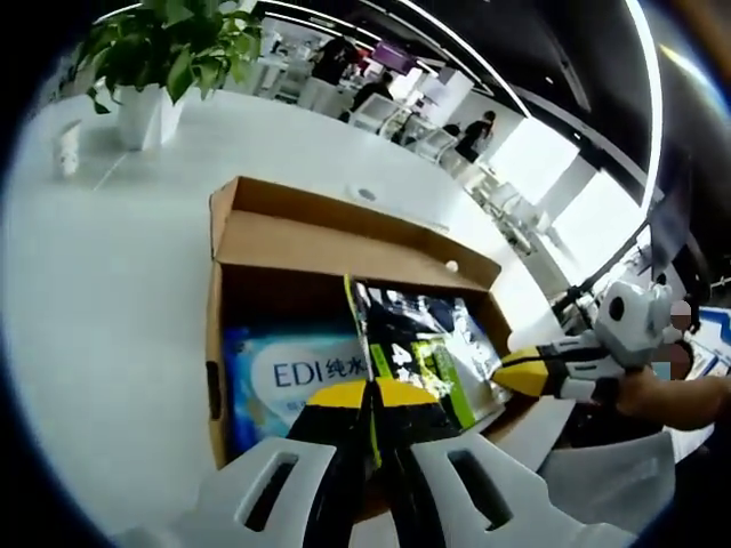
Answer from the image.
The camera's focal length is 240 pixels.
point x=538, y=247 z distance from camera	78.3 inches.
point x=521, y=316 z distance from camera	19.9 inches.
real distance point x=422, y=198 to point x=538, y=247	79.2 inches.
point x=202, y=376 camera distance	5.7 inches.
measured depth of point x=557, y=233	145.4 inches.
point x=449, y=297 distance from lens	8.9 inches.
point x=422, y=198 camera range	25.4 inches.
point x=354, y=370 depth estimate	7.3 inches.
